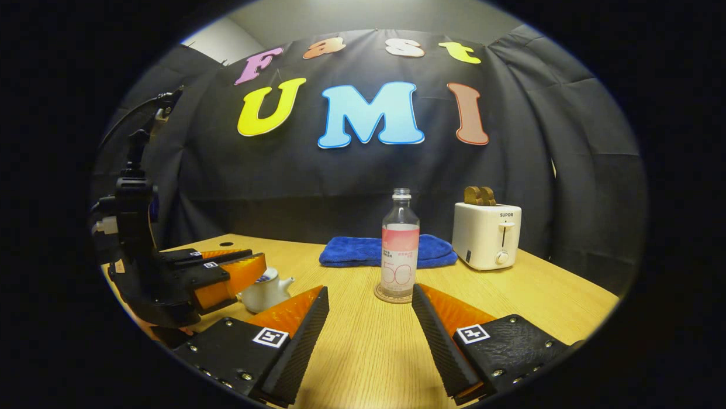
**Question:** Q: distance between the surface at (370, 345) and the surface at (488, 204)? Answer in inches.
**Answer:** They're about 16.5 inches apart.

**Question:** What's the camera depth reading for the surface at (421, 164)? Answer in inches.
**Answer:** 22.4 inches, roughly.

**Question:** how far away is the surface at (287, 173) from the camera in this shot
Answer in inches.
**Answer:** 23.9 inches.

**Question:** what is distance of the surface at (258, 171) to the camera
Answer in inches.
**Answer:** About 24.3 inches.

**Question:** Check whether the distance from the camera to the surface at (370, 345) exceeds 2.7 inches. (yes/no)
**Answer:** yes

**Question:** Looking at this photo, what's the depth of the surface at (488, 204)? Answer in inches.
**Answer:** The surface at (488, 204) sits about 14.9 inches away.

